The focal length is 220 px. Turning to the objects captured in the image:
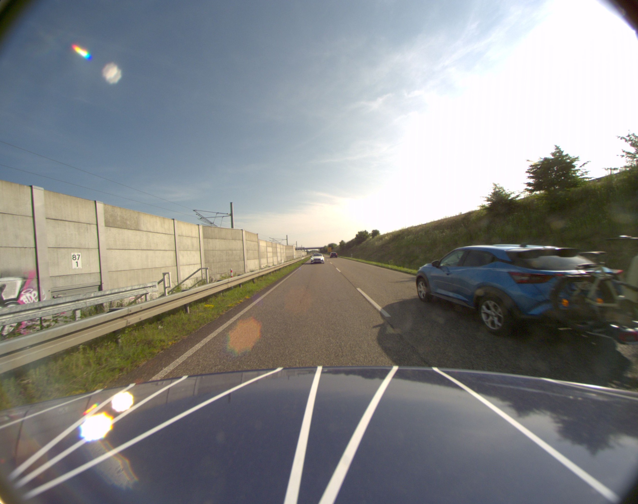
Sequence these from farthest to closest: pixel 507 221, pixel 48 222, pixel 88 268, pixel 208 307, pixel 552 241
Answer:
pixel 507 221 → pixel 552 241 → pixel 88 268 → pixel 48 222 → pixel 208 307

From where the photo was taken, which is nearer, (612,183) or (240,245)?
(612,183)

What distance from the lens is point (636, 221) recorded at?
8240mm

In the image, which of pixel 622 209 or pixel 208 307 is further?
pixel 622 209

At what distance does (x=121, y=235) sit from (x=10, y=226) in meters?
3.81

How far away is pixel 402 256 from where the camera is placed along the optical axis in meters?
26.2

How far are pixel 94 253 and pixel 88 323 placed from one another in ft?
18.2

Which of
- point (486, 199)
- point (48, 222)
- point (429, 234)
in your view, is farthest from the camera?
point (429, 234)

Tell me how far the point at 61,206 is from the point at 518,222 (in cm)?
2281

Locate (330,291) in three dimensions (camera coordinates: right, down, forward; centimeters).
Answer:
(46, 160, 967)

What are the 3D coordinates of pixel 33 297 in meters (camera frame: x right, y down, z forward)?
(-9.26, 1.38, 7.22)

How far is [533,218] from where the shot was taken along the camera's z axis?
42.8ft

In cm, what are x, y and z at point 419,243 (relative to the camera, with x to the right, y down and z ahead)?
(1108, -129, 2505)

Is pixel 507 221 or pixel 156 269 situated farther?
pixel 507 221

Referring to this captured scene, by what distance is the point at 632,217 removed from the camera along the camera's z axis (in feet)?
27.8

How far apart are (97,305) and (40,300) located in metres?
4.24

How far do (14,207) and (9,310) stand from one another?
311 cm

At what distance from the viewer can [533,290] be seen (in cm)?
309

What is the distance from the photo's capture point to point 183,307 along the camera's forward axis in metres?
5.17

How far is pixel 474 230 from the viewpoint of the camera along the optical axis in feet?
56.5

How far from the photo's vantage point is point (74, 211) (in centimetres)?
864

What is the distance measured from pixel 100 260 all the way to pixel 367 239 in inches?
2185

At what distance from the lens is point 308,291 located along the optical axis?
9738mm
